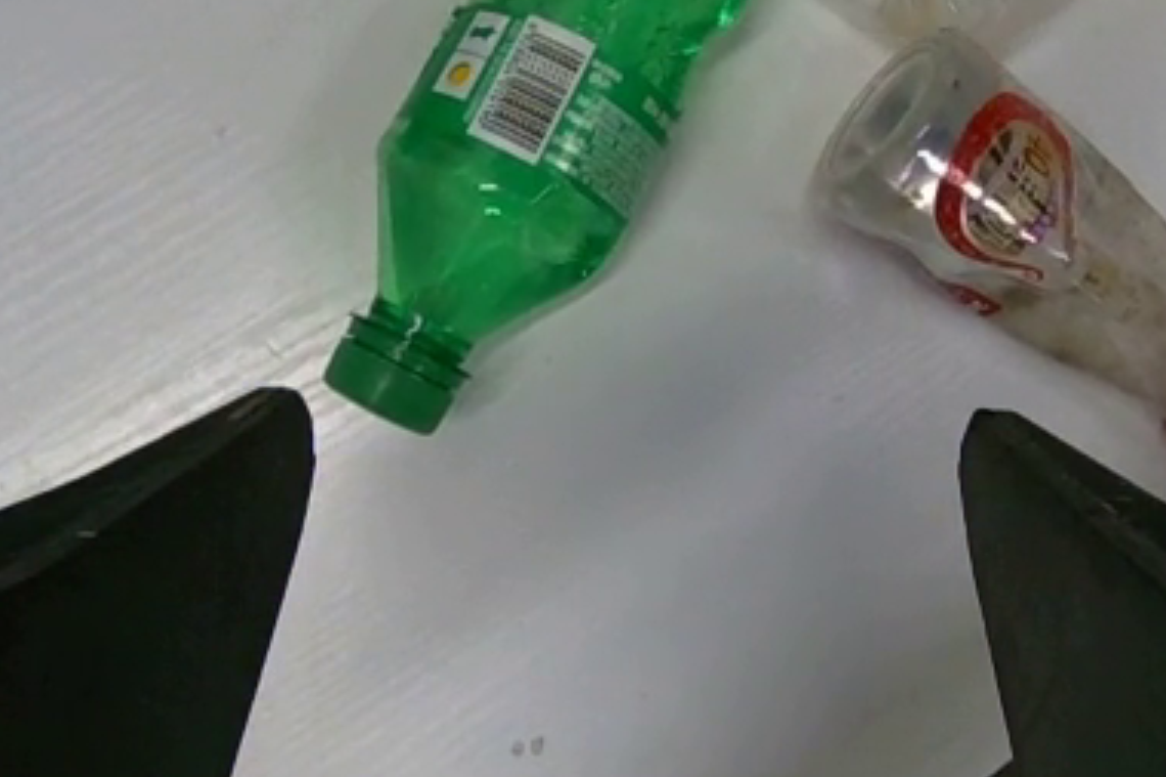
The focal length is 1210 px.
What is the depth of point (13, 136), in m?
0.304
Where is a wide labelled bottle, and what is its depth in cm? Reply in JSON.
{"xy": [946, 161], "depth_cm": 28.4}
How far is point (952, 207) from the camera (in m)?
0.284
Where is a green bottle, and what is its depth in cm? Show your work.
Pixel: (526, 142)
Endpoints: (434, 55), (649, 180)
Size in pixels = sqrt((649 - 434)^2 + (180 - 55)^2) = 249 px
Real size ≈ 5.7 cm
Depth = focal length * real size / size in pixels = 1210 * 5.7 / 249 = 27.7 cm
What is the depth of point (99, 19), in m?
0.310
